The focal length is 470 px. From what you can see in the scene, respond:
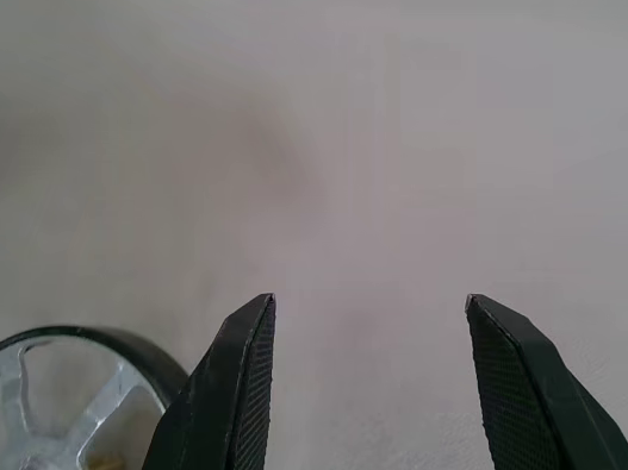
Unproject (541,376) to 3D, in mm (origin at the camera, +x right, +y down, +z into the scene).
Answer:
(35, 22, 70)

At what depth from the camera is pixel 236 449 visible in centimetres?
6.3

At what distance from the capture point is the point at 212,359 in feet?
0.247

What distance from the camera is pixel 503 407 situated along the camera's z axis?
7.9 centimetres

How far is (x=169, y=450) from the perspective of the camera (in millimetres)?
63

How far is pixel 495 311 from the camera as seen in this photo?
89 mm

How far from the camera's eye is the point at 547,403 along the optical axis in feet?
0.216

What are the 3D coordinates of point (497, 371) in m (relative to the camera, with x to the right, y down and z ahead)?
(0.033, 0.024, 0.083)

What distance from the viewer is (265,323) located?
0.089 meters

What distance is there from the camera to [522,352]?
2.96 inches

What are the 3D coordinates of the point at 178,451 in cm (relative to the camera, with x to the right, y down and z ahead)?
(-1.8, 2.9, 6.2)

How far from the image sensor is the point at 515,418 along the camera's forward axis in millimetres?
74
